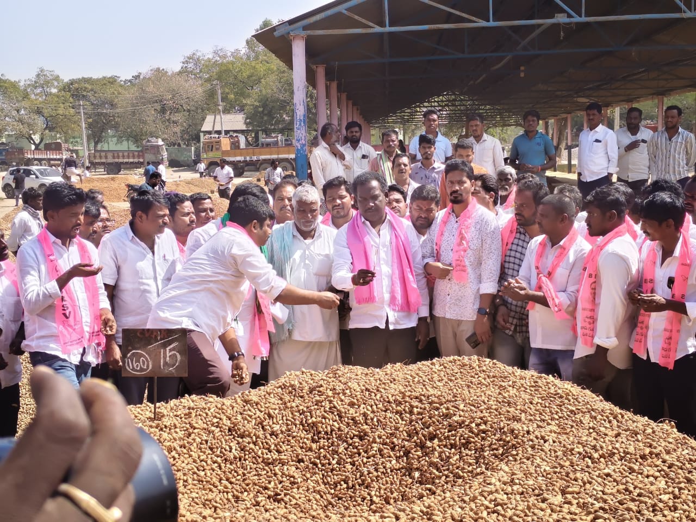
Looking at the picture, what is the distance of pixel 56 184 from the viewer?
3.53 metres

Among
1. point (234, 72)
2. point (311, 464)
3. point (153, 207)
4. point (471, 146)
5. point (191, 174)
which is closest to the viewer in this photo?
point (311, 464)

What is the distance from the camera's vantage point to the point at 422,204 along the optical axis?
4633 mm

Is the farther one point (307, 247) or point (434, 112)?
point (434, 112)

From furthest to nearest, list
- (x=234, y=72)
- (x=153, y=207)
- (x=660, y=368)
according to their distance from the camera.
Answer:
(x=234, y=72)
(x=153, y=207)
(x=660, y=368)

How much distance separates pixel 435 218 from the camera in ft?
14.3

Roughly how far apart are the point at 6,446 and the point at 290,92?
46754mm

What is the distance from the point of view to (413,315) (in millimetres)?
4098

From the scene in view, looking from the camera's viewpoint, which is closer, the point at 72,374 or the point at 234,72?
the point at 72,374

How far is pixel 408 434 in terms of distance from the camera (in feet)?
8.22

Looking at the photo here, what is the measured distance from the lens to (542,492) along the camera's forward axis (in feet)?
6.51

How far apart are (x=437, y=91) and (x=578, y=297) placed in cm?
1560

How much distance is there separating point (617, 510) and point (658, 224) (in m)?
1.74

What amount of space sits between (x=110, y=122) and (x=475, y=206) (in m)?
53.5

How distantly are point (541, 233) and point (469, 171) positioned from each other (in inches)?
24.9

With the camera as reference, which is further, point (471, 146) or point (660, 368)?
point (471, 146)

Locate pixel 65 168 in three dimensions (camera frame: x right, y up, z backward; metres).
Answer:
(-11.00, 3.59, -24.09)

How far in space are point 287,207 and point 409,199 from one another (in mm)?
1019

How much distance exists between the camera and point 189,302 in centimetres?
329

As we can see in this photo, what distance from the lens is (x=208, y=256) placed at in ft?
10.9

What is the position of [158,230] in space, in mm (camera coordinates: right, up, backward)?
(-1216, 197, -3969)

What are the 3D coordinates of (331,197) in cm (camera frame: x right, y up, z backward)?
(-12, 46, -448)

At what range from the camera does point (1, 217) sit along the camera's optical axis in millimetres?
19484
